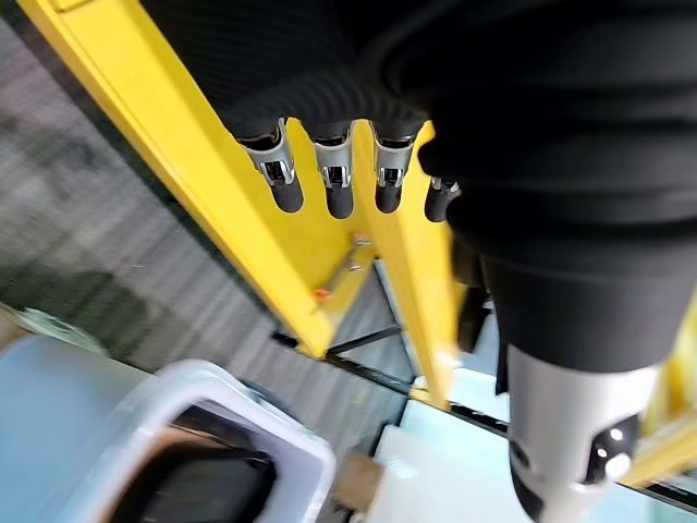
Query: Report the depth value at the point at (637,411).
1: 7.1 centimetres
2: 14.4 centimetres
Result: 1: 7.1 centimetres
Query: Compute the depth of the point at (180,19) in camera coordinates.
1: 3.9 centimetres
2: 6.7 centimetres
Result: 2: 6.7 centimetres
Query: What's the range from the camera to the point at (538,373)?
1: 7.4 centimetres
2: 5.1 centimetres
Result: 1: 7.4 centimetres
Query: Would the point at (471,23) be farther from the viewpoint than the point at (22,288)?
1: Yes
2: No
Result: 2: No
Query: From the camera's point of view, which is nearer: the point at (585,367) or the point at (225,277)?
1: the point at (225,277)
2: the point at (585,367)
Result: 2: the point at (585,367)
